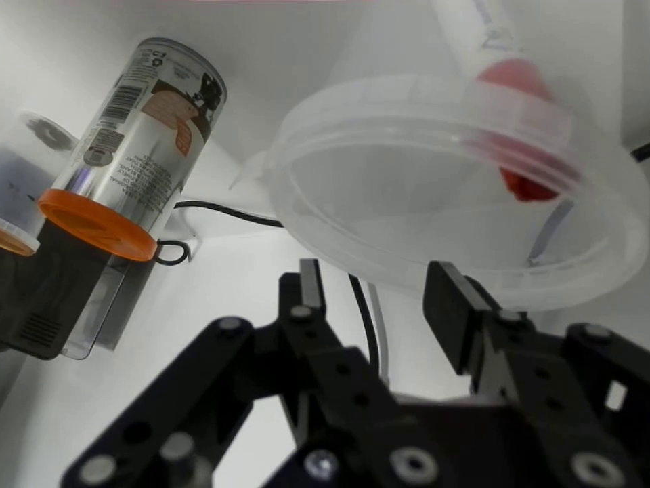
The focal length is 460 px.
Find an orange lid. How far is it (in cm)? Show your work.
Pixel: (81, 215)
Opposite edges: (40, 197), (154, 252)
Apparent size = sqrt((154 - 40)**2 + (252 - 197)**2) = 127 px
Real size ~ 7.5 cm
Depth = focal length * real size / apparent size = 460 * 7.5 / 127 = 27.2 cm
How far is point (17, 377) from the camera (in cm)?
108.1
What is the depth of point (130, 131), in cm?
28.6
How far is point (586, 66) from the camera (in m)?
0.215
